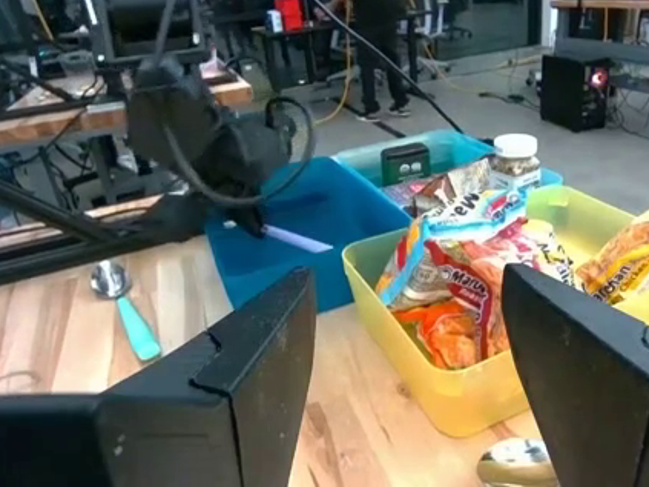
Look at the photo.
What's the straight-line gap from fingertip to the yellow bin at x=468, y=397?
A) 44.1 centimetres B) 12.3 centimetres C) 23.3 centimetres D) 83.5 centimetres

C

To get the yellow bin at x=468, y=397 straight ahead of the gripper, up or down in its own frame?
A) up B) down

B

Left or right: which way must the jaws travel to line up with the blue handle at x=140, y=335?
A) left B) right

A

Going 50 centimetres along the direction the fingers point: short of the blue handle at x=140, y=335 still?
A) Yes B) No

B

